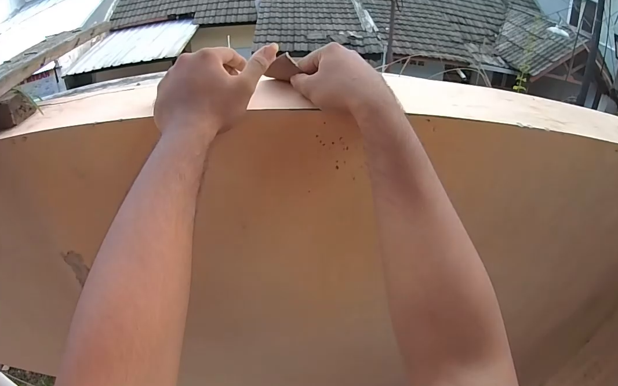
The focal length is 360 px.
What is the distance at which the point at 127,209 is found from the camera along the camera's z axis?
25.1cm

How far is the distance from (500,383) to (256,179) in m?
0.334

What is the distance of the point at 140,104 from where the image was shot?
0.400 metres

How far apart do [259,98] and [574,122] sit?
45.1 centimetres

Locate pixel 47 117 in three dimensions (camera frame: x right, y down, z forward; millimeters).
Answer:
(-377, -120, 406)

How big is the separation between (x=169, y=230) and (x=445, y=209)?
0.719ft

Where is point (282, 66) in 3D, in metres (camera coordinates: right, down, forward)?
(-0.033, -0.160, 0.428)

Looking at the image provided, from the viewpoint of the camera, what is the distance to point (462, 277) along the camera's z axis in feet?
0.841

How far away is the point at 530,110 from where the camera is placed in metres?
0.429

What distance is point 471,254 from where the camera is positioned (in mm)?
268

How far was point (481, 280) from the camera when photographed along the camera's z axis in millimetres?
259

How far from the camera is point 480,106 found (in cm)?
41.9

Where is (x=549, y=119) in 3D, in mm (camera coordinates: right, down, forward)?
(338, -109, 410)

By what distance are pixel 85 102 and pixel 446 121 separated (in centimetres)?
49.6

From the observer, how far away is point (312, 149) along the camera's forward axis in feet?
1.317

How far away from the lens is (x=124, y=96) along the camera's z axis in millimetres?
443
